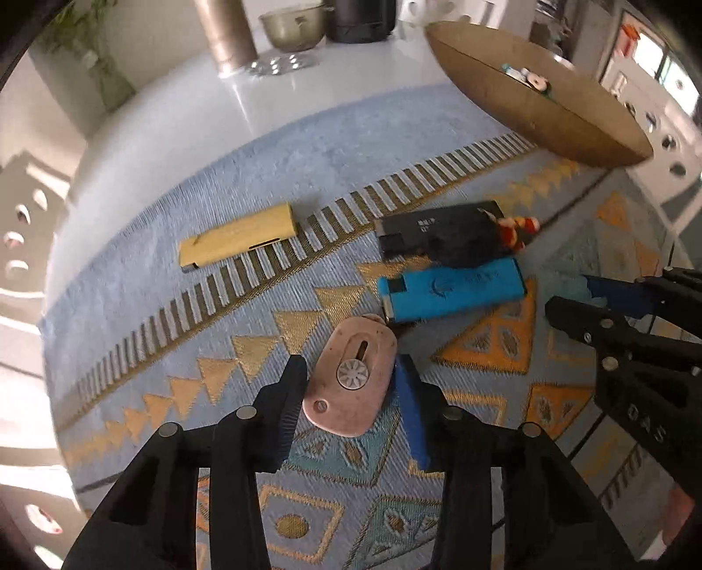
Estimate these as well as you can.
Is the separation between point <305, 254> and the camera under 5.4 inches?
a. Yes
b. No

b. No

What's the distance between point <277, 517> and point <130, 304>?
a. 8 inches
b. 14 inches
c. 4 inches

a. 8 inches

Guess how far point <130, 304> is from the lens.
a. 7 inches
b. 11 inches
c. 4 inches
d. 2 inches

a. 7 inches

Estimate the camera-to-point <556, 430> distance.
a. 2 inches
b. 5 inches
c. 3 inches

b. 5 inches

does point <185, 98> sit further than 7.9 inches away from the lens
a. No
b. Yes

b. Yes

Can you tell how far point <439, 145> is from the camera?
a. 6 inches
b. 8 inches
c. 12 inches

b. 8 inches

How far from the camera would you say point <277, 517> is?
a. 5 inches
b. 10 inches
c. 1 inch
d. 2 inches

a. 5 inches

